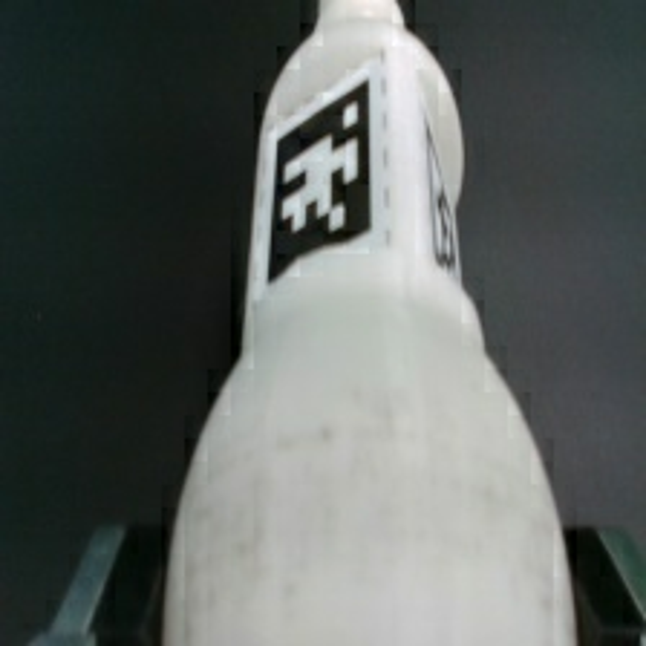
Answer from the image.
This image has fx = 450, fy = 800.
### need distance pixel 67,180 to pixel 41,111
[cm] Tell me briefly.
About 1.9cm, straight-line.

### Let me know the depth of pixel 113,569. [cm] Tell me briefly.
I'd say 7.3cm.

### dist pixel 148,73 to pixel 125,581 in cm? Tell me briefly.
Around 10.3cm.

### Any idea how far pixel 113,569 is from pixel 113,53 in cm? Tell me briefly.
Close to 11.0cm.

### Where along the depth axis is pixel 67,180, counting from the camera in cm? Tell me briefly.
Its depth is about 13.7cm.

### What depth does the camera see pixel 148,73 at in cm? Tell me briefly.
The camera is 14.7cm from pixel 148,73.

